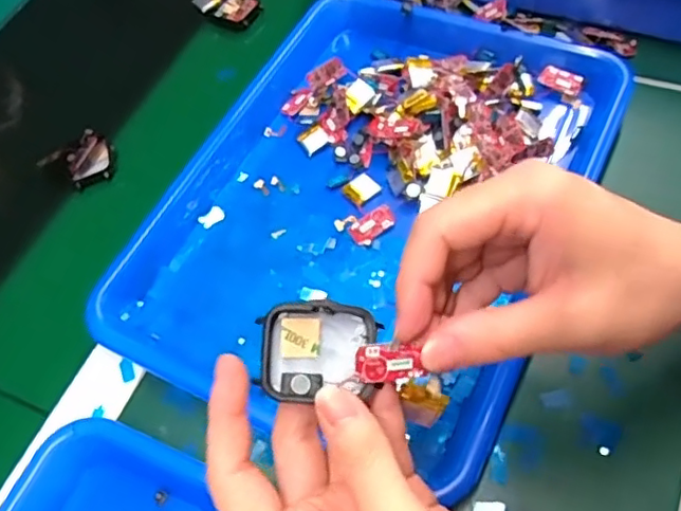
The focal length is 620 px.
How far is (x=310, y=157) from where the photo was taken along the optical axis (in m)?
0.445

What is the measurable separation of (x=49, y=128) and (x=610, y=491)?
3.869 ft

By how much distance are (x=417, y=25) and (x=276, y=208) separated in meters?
0.187

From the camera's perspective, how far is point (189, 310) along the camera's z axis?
39.3 centimetres

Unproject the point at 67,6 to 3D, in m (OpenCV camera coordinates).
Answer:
(-0.653, -0.594, 1.469)

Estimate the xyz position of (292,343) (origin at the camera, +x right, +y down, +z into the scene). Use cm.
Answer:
(-1.9, 3.5, 24.4)

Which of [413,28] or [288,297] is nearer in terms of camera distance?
[288,297]

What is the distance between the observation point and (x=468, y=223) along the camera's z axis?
0.224m

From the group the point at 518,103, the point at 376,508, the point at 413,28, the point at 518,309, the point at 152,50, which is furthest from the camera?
the point at 152,50

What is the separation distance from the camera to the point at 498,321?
230mm

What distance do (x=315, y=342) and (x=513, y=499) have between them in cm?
15.2

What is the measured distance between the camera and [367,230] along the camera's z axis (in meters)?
0.400

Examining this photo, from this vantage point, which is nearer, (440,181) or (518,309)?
(518,309)

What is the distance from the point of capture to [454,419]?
13.20 inches

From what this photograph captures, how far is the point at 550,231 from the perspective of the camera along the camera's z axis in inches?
8.78

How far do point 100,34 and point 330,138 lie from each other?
1.313m

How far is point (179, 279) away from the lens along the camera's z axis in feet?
1.340

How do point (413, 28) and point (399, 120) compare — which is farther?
point (413, 28)

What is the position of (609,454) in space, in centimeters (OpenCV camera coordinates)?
(14.1, 10.4, 32.3)

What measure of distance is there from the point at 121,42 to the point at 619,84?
1.422 m

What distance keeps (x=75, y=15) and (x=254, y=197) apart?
4.310 ft

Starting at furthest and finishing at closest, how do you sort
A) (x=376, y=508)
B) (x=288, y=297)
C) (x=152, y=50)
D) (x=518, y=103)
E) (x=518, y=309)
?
(x=152, y=50), (x=518, y=103), (x=288, y=297), (x=518, y=309), (x=376, y=508)

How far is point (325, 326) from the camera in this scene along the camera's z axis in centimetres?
24.8
